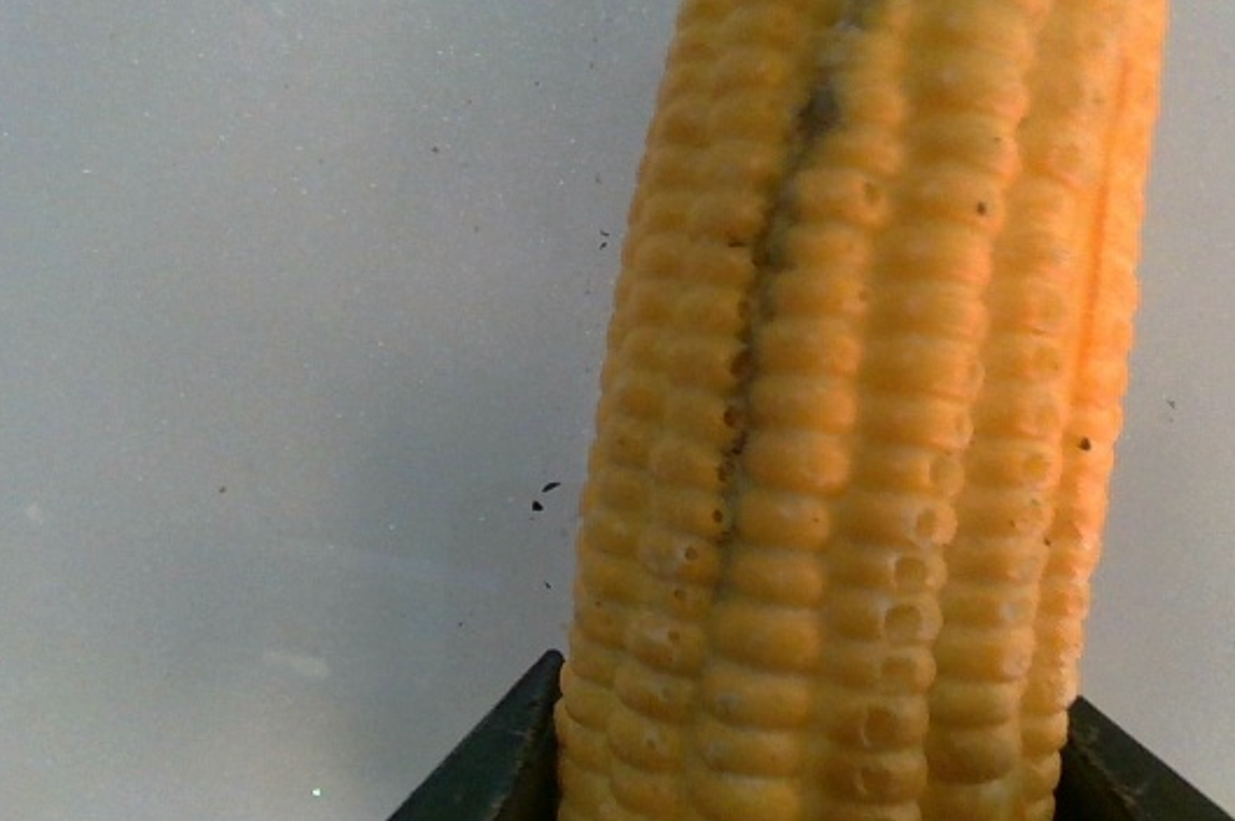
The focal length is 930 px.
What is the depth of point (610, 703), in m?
0.073
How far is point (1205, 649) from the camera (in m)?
0.120
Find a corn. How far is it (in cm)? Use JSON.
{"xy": [867, 344], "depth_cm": 6.6}
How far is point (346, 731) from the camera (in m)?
0.123
